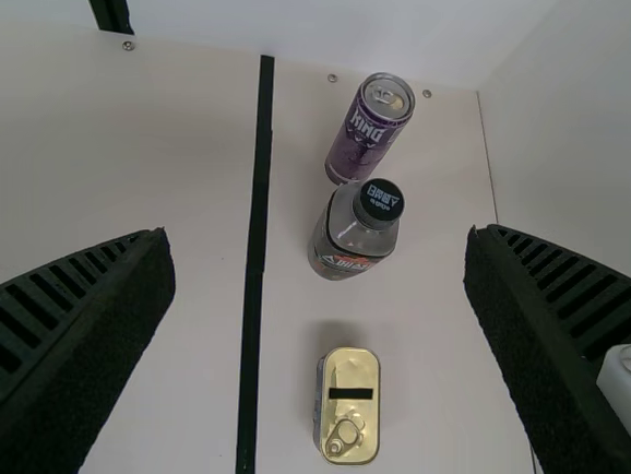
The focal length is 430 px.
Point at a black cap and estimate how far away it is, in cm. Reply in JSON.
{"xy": [382, 201], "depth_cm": 34.7}
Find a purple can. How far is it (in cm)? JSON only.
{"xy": [382, 107], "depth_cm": 40.0}
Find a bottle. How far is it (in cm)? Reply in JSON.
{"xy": [355, 234], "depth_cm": 36.6}
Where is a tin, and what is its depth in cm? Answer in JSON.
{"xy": [347, 375], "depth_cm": 40.6}
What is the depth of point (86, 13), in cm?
49.8
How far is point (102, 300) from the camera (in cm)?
8.0
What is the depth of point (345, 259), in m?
0.392
